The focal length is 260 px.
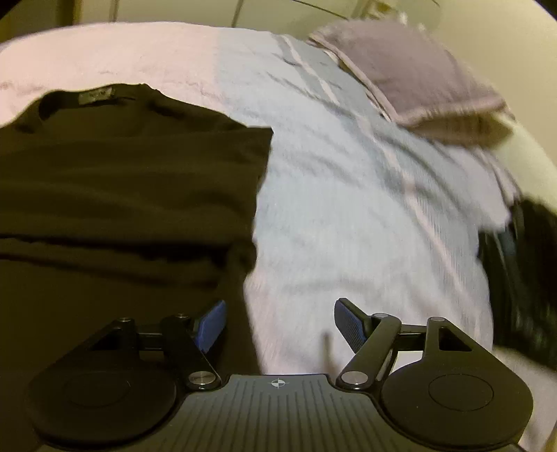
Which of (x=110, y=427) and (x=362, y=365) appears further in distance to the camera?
(x=362, y=365)

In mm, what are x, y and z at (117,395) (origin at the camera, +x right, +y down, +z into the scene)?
(-37, 37, 44)

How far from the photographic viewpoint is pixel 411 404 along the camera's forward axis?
4.3 cm

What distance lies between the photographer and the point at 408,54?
55.7 cm

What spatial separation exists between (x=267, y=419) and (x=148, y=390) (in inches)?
1.12

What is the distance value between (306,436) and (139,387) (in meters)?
0.040

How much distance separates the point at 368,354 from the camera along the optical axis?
0.065 meters

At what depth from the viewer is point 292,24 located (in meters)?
1.365

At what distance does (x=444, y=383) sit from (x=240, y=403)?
0.162ft

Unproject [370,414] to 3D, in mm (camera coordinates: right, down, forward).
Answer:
(20, 37, 42)

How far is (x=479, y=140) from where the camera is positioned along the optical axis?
1.780 ft

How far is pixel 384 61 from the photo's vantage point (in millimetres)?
590

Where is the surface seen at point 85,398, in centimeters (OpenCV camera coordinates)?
(-4.4, 3.7, 3.9)

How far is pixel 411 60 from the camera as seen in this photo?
0.546 m

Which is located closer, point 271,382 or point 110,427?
point 110,427

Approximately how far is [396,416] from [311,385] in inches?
0.87

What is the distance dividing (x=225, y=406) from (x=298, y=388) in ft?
0.058

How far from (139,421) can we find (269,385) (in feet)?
0.105

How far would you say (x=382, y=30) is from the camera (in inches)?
25.37

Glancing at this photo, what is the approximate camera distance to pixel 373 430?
0.126 ft
